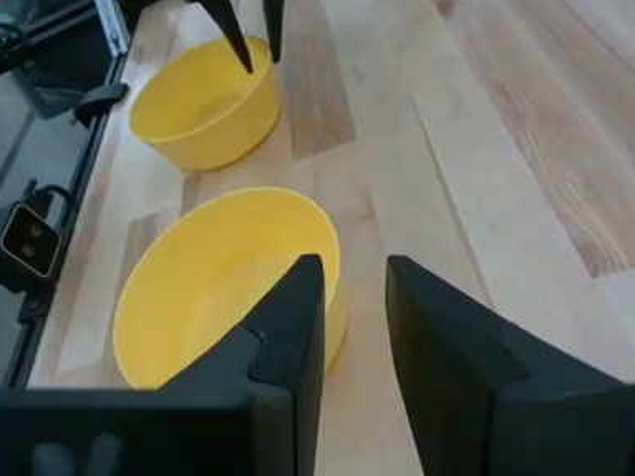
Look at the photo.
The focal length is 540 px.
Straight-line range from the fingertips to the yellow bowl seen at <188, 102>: 0.358 metres.
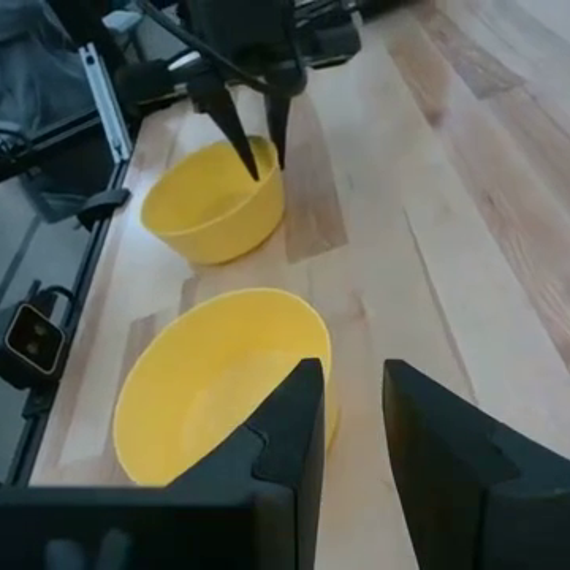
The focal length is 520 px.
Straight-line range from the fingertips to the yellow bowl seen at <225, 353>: 0.211 metres.
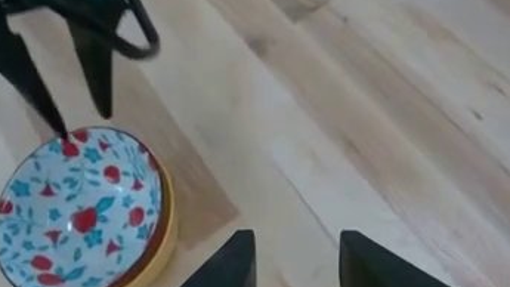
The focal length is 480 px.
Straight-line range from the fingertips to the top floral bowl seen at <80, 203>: 0.288 metres.
